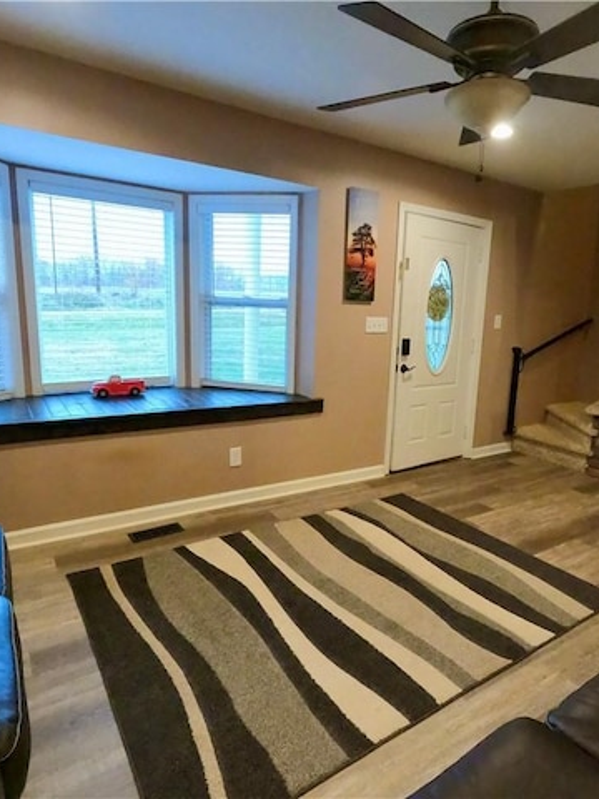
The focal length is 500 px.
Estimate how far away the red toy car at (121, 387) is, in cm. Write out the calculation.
Opposite edges: (91, 388), (146, 385)
True size ~ 35.4 cm
Size in pixels = sqrt((146 - 91)**2 + (388 - 385)**2) = 55 px
Distance from the camera = focal length * true size / size in pixels = 500 * 35.4 / 55 = 321.8 cm
